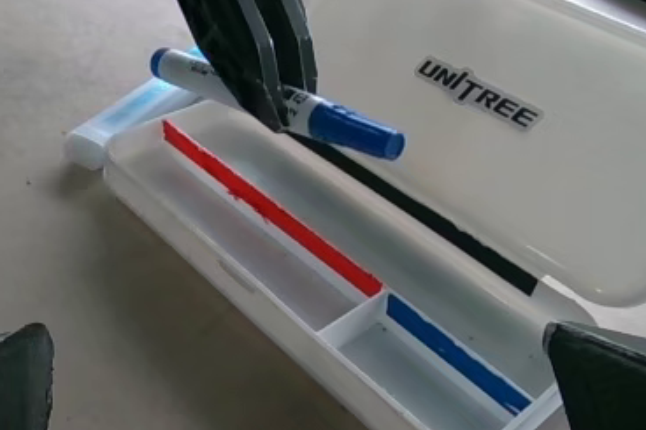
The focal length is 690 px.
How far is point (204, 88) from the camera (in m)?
0.28
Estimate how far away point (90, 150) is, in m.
0.30
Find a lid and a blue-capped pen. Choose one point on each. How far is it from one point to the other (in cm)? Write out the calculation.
Lid: pixel (585, 143), depth ≈ 24.2 cm
Blue-capped pen: pixel (320, 120), depth ≈ 23.8 cm
Offset across the image ≈ 9.5 cm
Depth offset = 24.2 − 23.8 = 0.4 cm
Straight-line distance = √(offset across the image² + depth offset²) = √(9.5² + 0.4²) = 9.5 cm
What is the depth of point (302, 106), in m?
0.24
